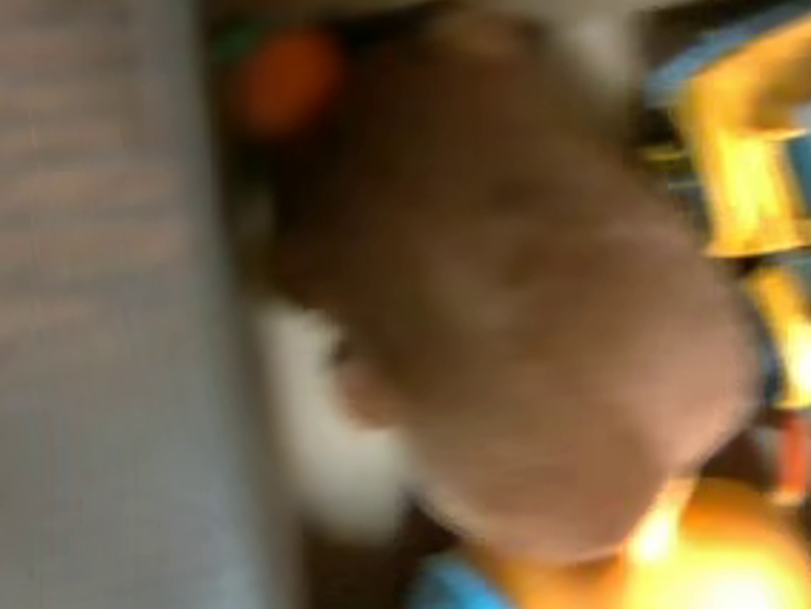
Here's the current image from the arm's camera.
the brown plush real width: 97 mm.
